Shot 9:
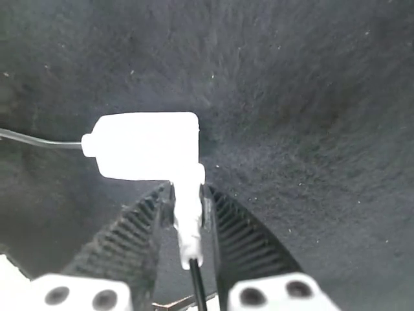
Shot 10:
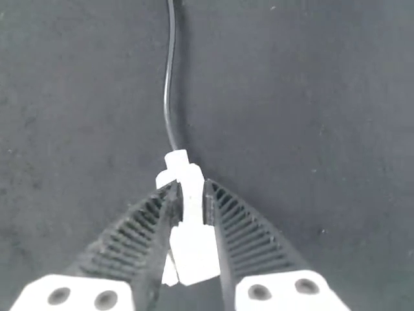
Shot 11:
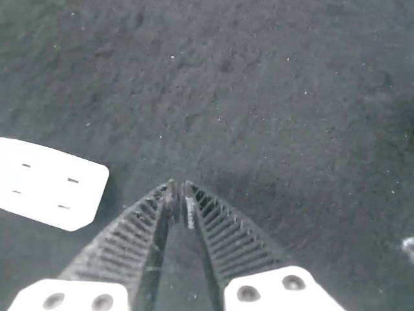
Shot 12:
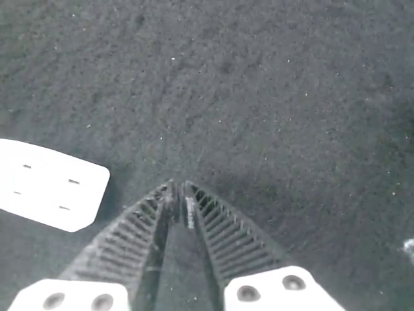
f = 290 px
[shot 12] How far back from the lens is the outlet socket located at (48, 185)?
Approx. 128 millimeters

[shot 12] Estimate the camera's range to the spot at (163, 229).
Approx. 106 millimeters

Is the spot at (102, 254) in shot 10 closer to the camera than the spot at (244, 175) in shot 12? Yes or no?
Yes

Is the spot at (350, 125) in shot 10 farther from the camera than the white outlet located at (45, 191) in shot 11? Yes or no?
Yes

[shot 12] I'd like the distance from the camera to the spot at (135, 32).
Approx. 149 millimeters

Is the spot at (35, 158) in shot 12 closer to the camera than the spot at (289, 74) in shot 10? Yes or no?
Yes

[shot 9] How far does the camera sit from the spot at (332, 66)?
Approx. 128 millimeters

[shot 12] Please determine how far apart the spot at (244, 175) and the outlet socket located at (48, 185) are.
Approx. 89 millimeters

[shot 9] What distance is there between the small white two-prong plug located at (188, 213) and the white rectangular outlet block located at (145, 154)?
Approx. 36 millimeters

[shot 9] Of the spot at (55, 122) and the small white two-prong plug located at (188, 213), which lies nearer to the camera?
The small white two-prong plug located at (188, 213)

